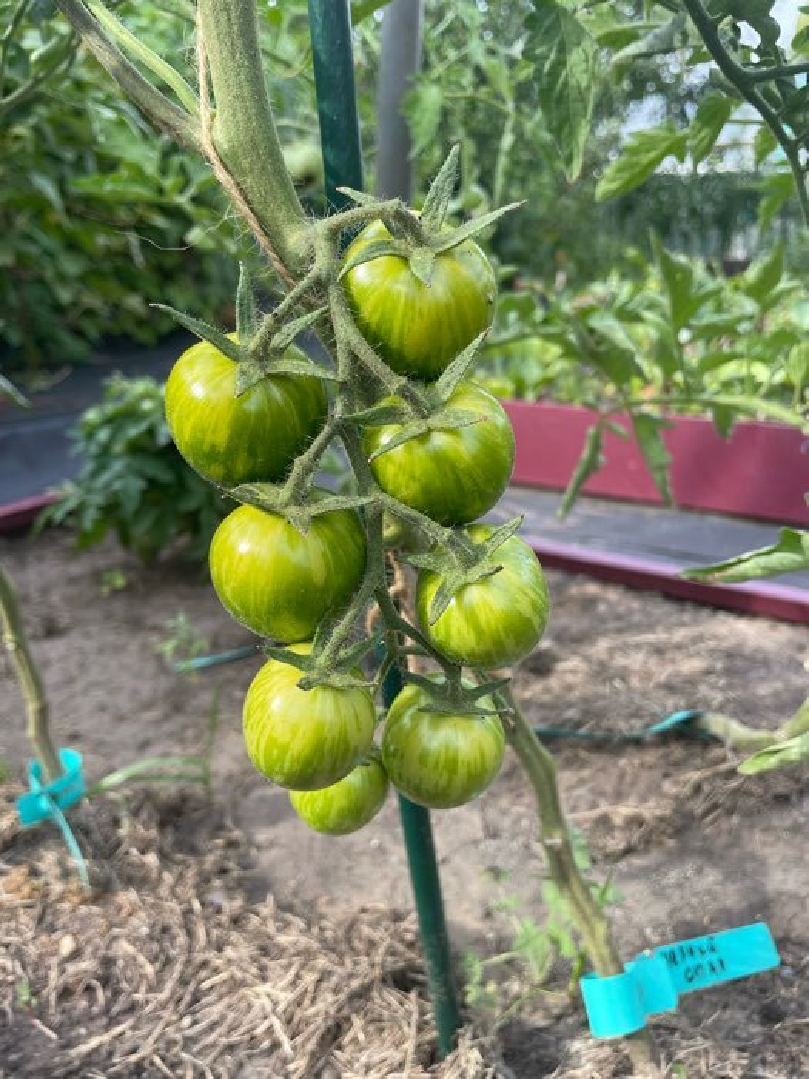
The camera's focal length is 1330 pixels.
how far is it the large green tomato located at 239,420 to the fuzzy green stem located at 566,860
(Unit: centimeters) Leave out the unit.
25.0

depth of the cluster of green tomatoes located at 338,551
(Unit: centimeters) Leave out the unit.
33.9

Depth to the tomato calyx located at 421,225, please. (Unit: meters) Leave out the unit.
0.324

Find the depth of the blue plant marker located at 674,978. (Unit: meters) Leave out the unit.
0.520

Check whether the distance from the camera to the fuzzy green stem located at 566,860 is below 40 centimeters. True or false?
False

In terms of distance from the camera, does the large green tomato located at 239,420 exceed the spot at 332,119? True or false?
False

